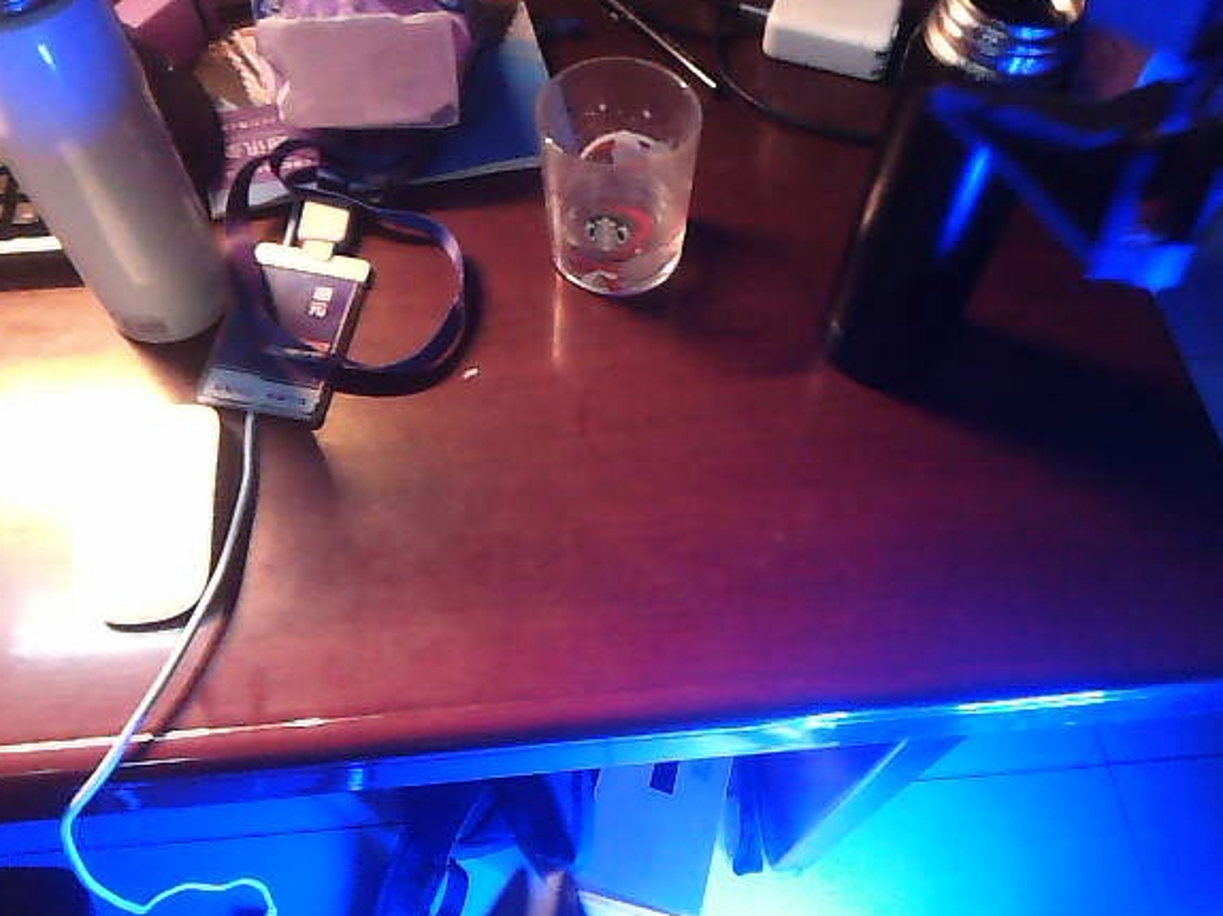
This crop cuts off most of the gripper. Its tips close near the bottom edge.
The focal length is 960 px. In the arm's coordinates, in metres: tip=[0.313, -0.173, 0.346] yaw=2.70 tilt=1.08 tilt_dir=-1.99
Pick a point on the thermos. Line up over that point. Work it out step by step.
Thermos: at (921, 188)
Spot straight below the gripper: below the image
Gap right in the image ≈ 0.116 m
Gap up in the image ≈ 0.308 m
Image right, in the arm's axes = (cos(yaw), sin(yaw)) = (cos(2.70), sin(2.70)) = (-0.904, 0.427)
Image up, in the arm's axes = (-sin(yaw), cos(yaw)) = (-0.427, -0.904)
Move = gap right · image right + gap up · image up = 0.116 · (-0.904, 0.427) + 0.308 · (-0.427, -0.904) = (-0.236, -0.229) m
Goal = tip + move = (0.313, -0.173) + (-0.236, -0.229) = (0.077, -0.402) m
Length of the move = √((-0.236)² + (-0.229)²) = 0.329 m
Already lined up (within 0.02 m)? 0.329 ≥ 0.02, so no
